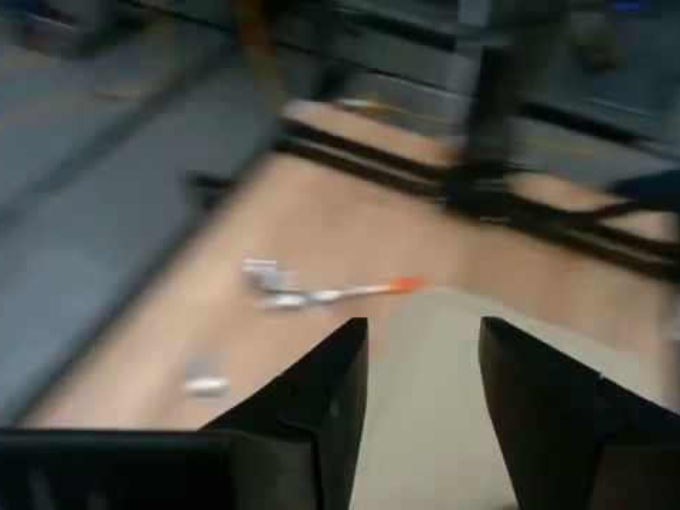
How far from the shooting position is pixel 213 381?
574 millimetres

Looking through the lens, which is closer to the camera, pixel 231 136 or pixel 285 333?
pixel 285 333

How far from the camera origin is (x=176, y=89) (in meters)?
2.563

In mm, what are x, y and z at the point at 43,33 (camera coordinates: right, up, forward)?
(-1743, 1306, 2808)

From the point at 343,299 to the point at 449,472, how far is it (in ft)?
0.881

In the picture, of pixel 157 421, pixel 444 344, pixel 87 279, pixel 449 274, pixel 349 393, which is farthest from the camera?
pixel 87 279

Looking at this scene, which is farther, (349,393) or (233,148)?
(233,148)

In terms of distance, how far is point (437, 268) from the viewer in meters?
0.716

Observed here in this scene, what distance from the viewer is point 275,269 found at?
667mm

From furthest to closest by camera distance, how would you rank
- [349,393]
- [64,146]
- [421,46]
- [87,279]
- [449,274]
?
[64,146]
[87,279]
[421,46]
[449,274]
[349,393]

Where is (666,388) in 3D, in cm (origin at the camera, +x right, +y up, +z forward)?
(45.1, -18.5, 59.7)

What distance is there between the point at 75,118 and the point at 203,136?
0.636 metres

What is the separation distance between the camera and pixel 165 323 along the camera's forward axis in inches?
24.65

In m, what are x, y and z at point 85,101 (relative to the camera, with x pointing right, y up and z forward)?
(-1.306, 0.792, 2.442)

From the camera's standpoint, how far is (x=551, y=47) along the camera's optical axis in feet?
1.948

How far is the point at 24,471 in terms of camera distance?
3.8 cm

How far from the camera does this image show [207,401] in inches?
22.04

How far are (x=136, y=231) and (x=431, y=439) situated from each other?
65.48 inches

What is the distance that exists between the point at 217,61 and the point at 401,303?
2583 millimetres

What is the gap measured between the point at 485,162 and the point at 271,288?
14.89 inches

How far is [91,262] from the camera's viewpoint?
1775 millimetres

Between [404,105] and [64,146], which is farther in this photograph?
[404,105]

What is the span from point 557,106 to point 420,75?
1888 mm
